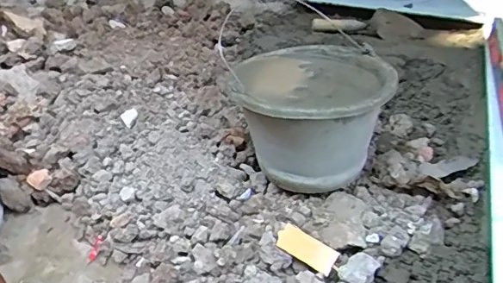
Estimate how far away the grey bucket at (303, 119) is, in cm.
72.0
